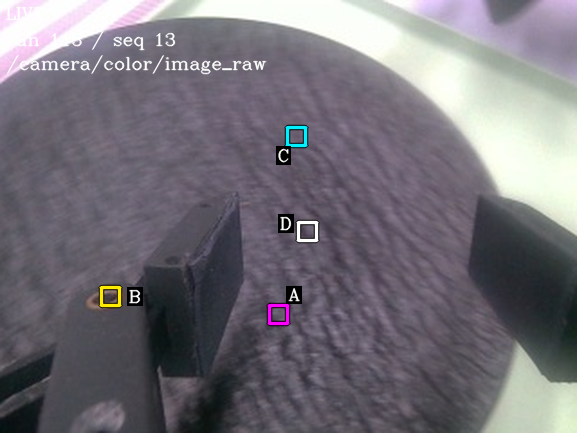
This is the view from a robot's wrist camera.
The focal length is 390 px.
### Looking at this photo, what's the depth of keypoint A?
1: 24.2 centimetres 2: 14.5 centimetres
2: 14.5 centimetres

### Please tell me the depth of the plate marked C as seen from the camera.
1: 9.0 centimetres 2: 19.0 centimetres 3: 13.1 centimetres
2: 19.0 centimetres

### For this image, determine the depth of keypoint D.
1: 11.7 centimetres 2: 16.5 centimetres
2: 16.5 centimetres

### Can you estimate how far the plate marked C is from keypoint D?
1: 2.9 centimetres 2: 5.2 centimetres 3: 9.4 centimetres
2: 5.2 centimetres

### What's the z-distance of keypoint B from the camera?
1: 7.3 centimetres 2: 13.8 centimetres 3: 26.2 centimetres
1: 7.3 centimetres

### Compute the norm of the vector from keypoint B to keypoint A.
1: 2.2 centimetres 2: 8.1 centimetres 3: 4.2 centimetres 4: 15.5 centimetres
2: 8.1 centimetres

